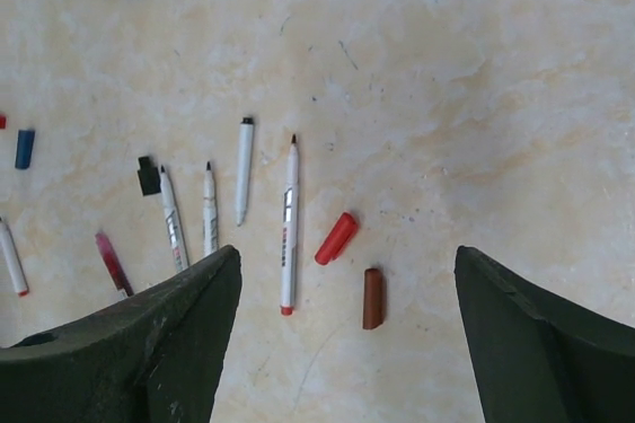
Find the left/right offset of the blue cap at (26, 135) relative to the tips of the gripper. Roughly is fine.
Left: 32 cm
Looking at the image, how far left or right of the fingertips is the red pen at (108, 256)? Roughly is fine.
Left: 23 cm
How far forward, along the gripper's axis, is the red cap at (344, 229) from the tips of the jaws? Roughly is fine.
About 9 cm
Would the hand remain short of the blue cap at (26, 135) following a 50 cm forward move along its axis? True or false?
False
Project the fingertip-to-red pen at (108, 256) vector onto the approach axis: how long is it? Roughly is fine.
About 13 cm
